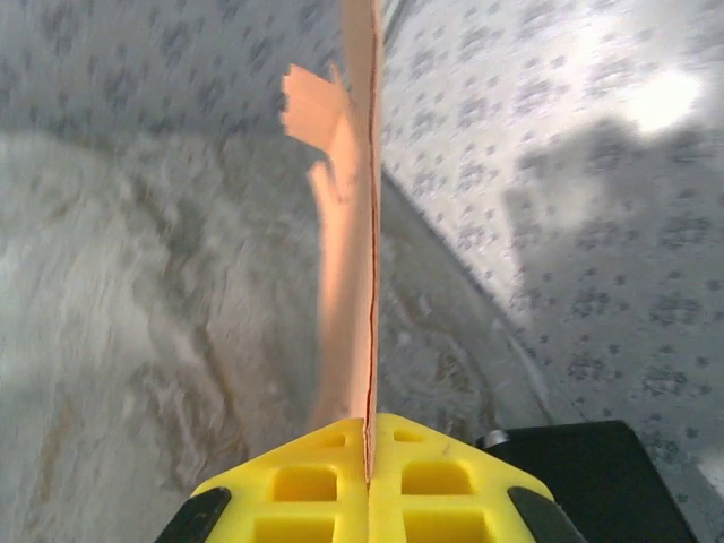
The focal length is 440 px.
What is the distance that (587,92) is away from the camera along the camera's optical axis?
0.500 m

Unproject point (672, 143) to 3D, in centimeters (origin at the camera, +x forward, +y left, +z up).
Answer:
(45.2, -32.0, 13.3)

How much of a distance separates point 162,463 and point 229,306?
6.15 inches

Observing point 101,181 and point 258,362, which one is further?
point 101,181

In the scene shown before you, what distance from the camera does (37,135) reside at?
46.7 centimetres

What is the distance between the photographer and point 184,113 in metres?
0.600

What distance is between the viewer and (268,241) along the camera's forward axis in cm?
51.4

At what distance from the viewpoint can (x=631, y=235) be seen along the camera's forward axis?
0.497 metres

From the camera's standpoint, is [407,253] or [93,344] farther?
[407,253]

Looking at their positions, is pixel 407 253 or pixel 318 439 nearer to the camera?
pixel 318 439

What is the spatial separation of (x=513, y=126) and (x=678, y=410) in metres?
0.390

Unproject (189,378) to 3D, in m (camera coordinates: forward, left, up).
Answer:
(0.371, 0.147, -0.090)

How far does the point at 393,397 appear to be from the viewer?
45.0 centimetres

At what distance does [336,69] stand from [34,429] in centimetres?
60.6

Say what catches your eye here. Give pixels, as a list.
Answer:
- sheet (360, 226)

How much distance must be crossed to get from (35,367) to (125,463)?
0.100m

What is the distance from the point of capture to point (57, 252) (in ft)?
1.284

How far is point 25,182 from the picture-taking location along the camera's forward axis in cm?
42.3
